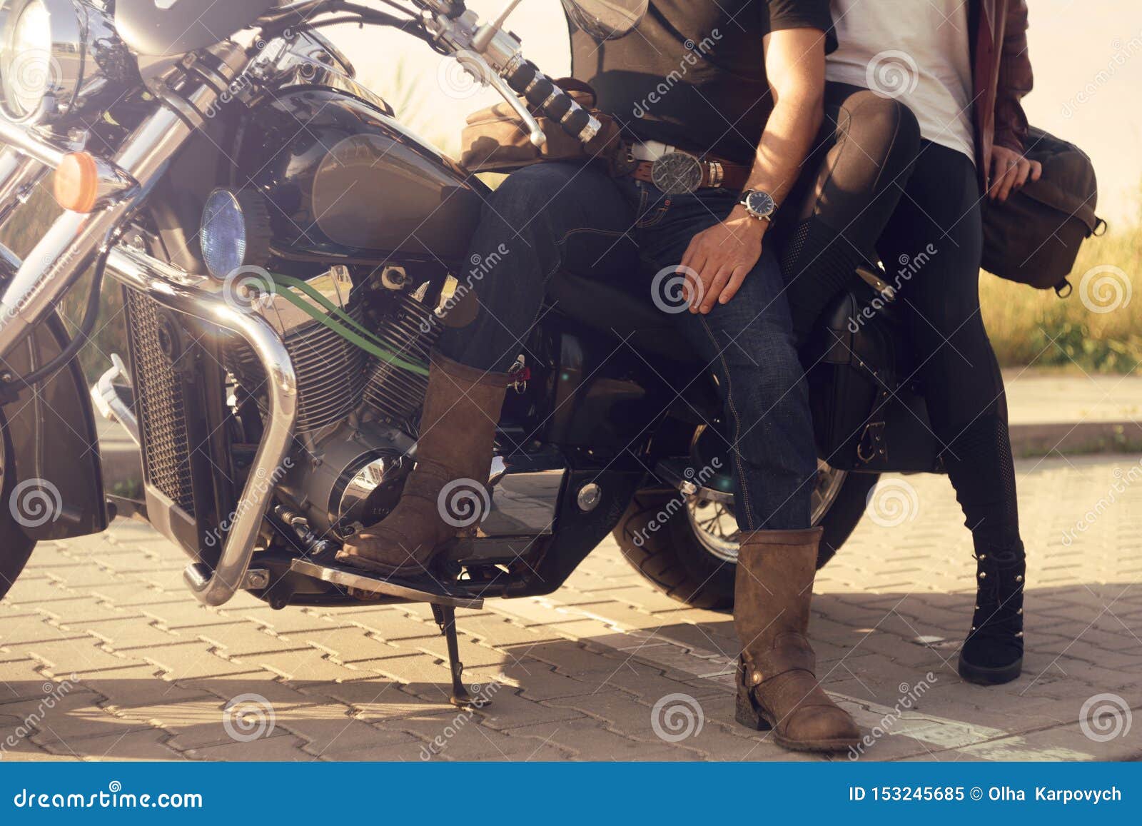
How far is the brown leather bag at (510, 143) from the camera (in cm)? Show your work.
Edges: (460, 150), (619, 127)
Physical size ≈ 37.3 cm
Size in the image = √((619 - 460)² + (150 - 127)²) = 161 px
Focal length ≈ 1270 px
Distance from the camera = focal length × physical size / size in the image = 1270 × 37.3 / 161 = 294.2 cm
